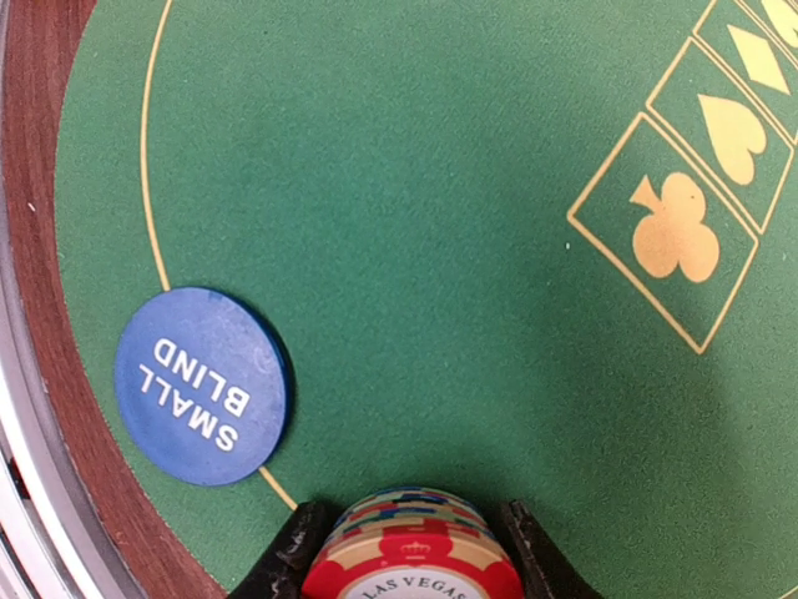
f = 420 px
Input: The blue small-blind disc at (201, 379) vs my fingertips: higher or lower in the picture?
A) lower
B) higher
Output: B
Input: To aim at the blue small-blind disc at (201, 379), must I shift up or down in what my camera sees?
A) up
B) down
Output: A
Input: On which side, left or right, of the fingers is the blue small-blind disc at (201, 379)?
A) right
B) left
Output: B
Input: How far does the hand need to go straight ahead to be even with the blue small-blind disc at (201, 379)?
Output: 0.013 metres
